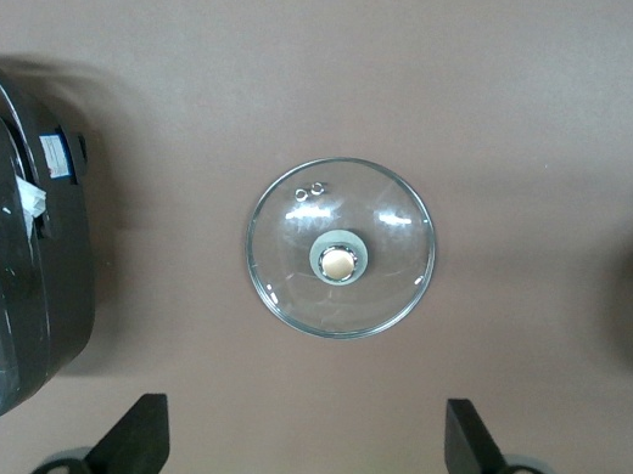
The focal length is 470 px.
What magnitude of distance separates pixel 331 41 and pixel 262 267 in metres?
0.29

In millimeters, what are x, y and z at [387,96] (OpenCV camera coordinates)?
(85, -167, 560)

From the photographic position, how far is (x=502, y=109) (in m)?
0.55

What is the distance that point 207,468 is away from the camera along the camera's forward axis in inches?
27.19

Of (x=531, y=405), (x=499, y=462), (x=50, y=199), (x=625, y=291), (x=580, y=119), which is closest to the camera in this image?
(x=499, y=462)

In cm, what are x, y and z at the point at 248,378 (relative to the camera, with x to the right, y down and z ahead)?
(-9.3, 19.7, 65.4)

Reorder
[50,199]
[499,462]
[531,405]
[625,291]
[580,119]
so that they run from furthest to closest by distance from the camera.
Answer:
[531,405] > [625,291] > [580,119] > [50,199] > [499,462]

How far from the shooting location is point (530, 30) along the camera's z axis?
0.53 m

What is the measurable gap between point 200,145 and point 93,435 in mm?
453

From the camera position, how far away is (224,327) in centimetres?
63.9

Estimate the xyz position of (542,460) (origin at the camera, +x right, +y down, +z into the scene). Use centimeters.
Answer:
(32.4, 32.1, 65.2)

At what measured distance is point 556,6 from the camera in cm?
52.6

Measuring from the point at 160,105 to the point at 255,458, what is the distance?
0.50m

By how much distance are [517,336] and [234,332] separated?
1.249ft

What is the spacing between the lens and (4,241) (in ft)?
1.45

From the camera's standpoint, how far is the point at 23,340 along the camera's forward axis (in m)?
0.47

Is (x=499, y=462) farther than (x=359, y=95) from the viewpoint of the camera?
No

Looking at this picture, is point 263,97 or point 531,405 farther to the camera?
point 531,405

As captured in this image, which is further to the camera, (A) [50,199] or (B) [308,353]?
(B) [308,353]

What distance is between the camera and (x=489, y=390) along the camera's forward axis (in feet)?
2.08

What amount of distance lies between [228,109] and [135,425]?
19.46 inches

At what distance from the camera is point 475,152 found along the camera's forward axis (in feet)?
1.86
